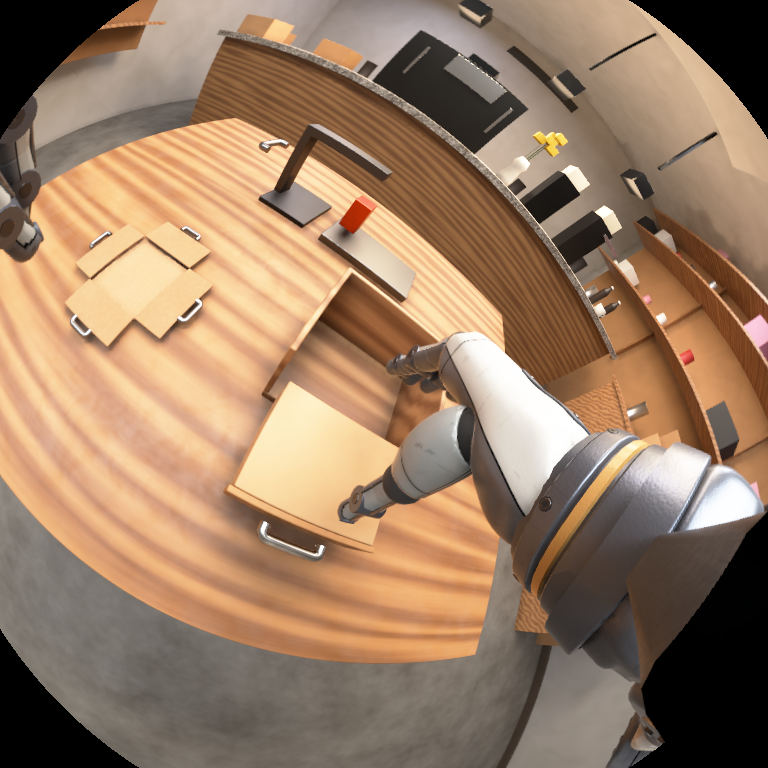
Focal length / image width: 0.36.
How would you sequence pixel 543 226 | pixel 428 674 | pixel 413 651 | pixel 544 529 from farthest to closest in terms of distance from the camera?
pixel 543 226
pixel 428 674
pixel 413 651
pixel 544 529

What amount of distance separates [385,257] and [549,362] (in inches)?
87.79

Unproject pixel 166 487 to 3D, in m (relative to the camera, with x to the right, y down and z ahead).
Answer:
(-0.222, 0.106, 0.205)

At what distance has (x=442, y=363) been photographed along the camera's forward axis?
12.9cm

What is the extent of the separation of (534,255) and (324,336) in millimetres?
1812

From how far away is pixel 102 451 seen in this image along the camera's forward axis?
169 millimetres

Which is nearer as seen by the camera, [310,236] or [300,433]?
[300,433]

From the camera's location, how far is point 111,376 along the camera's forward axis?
0.199 metres

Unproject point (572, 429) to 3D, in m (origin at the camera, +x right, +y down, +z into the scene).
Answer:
(0.057, 0.014, 0.069)

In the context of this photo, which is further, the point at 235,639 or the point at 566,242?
the point at 566,242

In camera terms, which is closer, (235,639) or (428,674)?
(235,639)

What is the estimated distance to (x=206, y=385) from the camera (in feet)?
0.894

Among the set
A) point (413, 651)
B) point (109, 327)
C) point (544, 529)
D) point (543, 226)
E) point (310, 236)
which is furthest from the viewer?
point (543, 226)

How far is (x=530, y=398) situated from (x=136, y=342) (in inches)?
14.79

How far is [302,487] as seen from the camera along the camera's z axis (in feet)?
0.736

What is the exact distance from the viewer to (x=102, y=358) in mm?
195

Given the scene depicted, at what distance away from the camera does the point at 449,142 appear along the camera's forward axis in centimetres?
110.7

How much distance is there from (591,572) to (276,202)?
0.629m

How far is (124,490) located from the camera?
173 millimetres

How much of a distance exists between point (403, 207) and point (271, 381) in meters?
1.768

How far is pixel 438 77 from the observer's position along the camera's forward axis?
0.880 meters

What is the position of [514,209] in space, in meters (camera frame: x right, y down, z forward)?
(0.829, -1.108, 1.362)

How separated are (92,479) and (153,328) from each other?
0.187m
